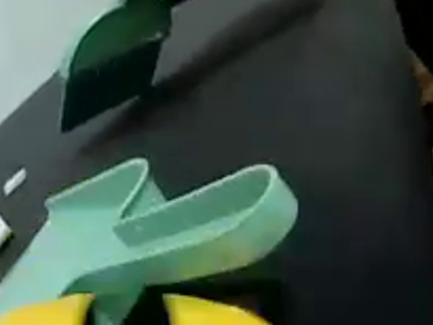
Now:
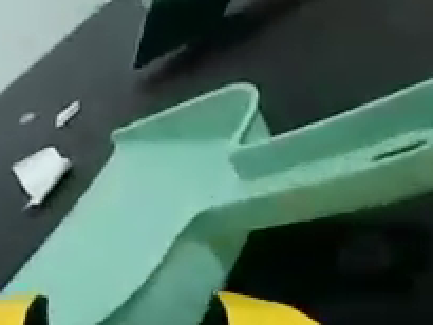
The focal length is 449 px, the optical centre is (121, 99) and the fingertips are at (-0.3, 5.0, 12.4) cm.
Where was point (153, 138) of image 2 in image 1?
[77, 205]
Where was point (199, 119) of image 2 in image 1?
[107, 190]
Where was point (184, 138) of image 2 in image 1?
[96, 209]
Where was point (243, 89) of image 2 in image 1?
[138, 164]
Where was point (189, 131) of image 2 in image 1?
[99, 203]
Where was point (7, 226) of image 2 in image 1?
out of view
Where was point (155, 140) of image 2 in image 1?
[79, 207]
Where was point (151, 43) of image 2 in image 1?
[74, 111]
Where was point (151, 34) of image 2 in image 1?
[72, 104]
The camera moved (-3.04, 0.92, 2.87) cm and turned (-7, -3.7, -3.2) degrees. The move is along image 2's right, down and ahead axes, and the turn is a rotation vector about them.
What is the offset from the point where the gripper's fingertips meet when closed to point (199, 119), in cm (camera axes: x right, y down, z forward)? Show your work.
Match in image 1: (107, 190)
Lens distortion: small
With the camera's turn undone = (107, 190) rotated by (7, 3.7, 3.2) degrees = (133, 134)
Shift in x = 133 - 199 = -66 px
Pixels from centre = 133 - 121 = 12 px
Depth = (focal length * move right - pixels from centre * move ahead) / shift = (449 * (-3.04) - 12 * 2.87) / (-66) = (-1364.96 - 34.44) / (-66) = -1399.4 / (-66) = 21.2 cm
Right of the camera = (x - centre x) * depth / focal length = (199 - 121) * 21.2 / 449 = 3.7 cm
Down from the camera = (y - centre y) * depth / focal length = (119 - 99) * 21.2 / 449 = 0.9 cm
From the fingertips = (right, down, depth) - fingertips = (3.7, 0.9, 21.2) - (-0.3, 5.0, 12.4) = (4.0, -4.1, 8.8) cm
If I closed now, would that point be between the fingertips? no
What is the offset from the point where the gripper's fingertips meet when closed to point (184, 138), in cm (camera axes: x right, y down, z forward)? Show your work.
Match in image 1: (96, 209)
Lens distortion: small
With the camera's turn undone = (96, 209) rotated by (7, 3.7, 3.2) degrees = (121, 151)
Shift in x = 121 - 184 = -63 px
Pixels from centre = 121 - 121 = 0 px
Depth = (focal length * move right - pixels from centre * move ahead) / shift = (449 * (-3.04) - 0 * 2.87) / (-63) = (-1364.96 - 0) / (-63) = -1364.96 / (-63) = 21.7 cm
Right of the camera = (x - centre x) * depth / focal length = (184 - 121) * 21.7 / 449 = 3.0 cm
Down from the camera = (y - centre y) * depth / focal length = (138 - 99) * 21.7 / 449 = 1.9 cm
From the fingertips = (right, down, depth) - fingertips = (3.0, 1.9, 21.7) - (-0.3, 5.0, 12.4) = (3.3, -3.1, 9.3) cm
If I closed now, would that point be between the fingertips? no
